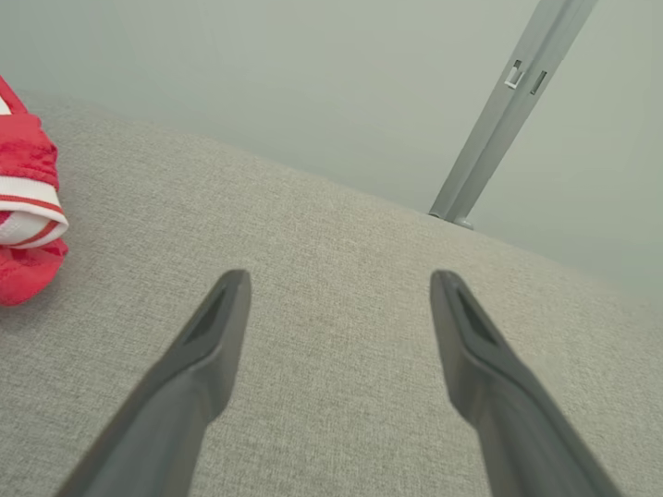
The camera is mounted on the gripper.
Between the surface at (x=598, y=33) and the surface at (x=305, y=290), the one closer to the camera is the surface at (x=305, y=290).
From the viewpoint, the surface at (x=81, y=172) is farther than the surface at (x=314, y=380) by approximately 3in.
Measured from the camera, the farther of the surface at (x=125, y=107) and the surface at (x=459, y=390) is the surface at (x=125, y=107).
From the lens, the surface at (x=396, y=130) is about 28in away.
